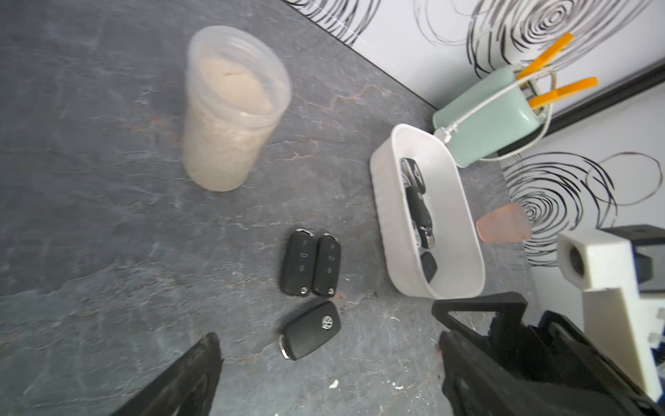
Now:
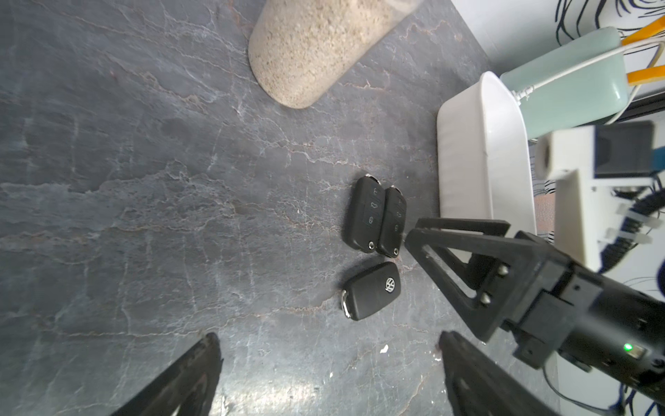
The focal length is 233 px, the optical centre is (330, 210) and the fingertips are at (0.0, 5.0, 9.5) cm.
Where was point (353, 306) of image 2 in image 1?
[290, 348]
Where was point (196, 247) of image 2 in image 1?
[141, 318]
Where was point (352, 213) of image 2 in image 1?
[285, 265]
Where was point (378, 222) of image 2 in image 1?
[310, 268]
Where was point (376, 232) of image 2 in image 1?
[309, 278]
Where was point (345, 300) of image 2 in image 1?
[283, 343]
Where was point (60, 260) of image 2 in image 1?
[29, 348]
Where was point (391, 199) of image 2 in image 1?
[323, 246]
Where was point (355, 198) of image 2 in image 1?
[288, 251]
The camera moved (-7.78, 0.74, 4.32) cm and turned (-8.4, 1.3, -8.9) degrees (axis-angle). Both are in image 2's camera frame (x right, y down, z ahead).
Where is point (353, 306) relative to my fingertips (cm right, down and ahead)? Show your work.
Same point in image 1: (290, 348)
Lens distortion: small
Corrected for the turn = (290, 348) rotated by (8.4, -1.3, 8.9) degrees = (270, 298)
Shift in x = 270 - 353 = -83 px
Pixels from centre = 270 - 330 = -60 px
Depth = (focal length * move right - pixels from centre * move ahead) / shift = (233 * (-7.78) - (-60) * 4.32) / (-83) = (-1812.74 - (-259.2)) / (-83) = -1553.54 / (-83) = 18.7 cm
Right of the camera ~ 1.9 cm
Down from the camera ~ 7.2 cm
Offset = (right, down, depth) - fingertips = (1.9, 7.2, 18.7) - (0.0, 5.0, 9.5) = (1.9, 2.2, 9.2) cm
Between the fingers? no
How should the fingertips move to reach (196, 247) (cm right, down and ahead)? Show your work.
Same point in image 1: (141, 318)
Lens distortion: small
Corrected for the turn = (141, 318) rotated by (8.4, -1.3, 8.9) degrees = (130, 251)
Shift in x = 130 - 196 = -66 px
Pixels from centre = 130 - 330 = -200 px
Depth = (focal length * move right - pixels from centre * move ahead) / shift = (233 * (-7.78) - (-200) * 4.32) / (-66) = (-1812.74 - (-864)) / (-66) = -948.74 / (-66) = 14.4 cm
Right of the camera ~ -8.3 cm
Down from the camera ~ 2.1 cm
Offset = (right, down, depth) - fingertips = (-8.3, 2.1, 14.4) - (0.0, 5.0, 9.5) = (-8.3, -2.9, 4.9) cm
Between the fingers? no
